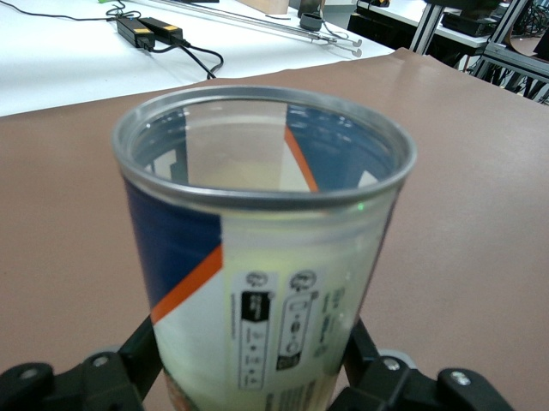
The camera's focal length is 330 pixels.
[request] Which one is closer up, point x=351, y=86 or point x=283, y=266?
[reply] Comparing point x=351, y=86 and point x=283, y=266, the smaller distance from the camera belongs to point x=283, y=266.
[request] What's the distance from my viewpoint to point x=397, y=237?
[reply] Point x=397, y=237 lies at roughly 37.2 centimetres from the camera.
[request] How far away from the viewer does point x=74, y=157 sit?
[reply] Point x=74, y=157 lies at roughly 38.8 centimetres from the camera.
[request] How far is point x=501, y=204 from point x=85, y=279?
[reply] The vector from point x=501, y=204 to point x=85, y=279 has a length of 50.8 centimetres.
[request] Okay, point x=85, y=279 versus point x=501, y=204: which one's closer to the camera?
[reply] From the camera's viewpoint, the closer of point x=85, y=279 and point x=501, y=204 is point x=85, y=279.
